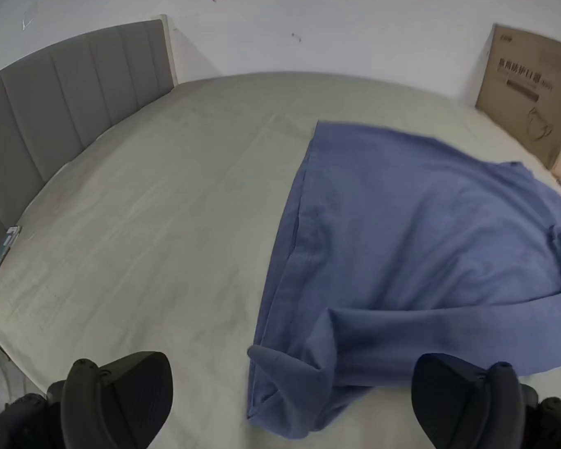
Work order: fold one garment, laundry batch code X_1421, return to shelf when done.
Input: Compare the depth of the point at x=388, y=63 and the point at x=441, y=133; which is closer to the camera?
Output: point at x=441, y=133
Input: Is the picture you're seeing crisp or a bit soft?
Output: A bit soft
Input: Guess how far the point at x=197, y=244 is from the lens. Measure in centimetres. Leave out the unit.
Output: 22.4
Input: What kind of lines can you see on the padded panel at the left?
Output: Upright seam lines
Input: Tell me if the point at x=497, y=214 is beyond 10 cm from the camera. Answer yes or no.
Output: yes
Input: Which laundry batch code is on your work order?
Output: X_1421
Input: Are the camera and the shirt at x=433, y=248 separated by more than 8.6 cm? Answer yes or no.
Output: yes
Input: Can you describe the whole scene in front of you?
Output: A blue garment lies spread out on a large, pale cream surface that looks like a bed, with part of it folded across the near end. A grey padded panel stands at the left, and a brown cardboard box sits at the far right against a white wall. My two dark gripper fingers show at the bottom of the view.
